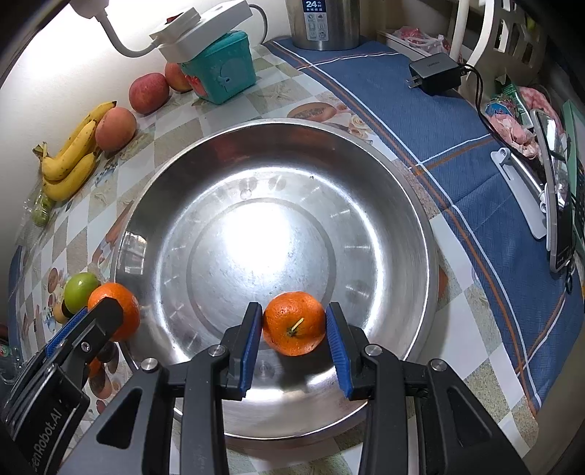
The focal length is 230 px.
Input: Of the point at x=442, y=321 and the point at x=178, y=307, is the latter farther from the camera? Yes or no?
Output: yes
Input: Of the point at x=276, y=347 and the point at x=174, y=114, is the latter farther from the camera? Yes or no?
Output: yes
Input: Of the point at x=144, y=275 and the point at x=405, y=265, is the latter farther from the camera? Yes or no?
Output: no
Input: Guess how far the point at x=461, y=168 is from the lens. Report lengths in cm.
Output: Close to 16.2 centimetres.
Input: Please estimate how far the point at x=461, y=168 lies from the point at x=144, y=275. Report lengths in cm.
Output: 30.8 centimetres
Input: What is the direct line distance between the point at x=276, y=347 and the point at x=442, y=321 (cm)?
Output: approx 11.7 centimetres
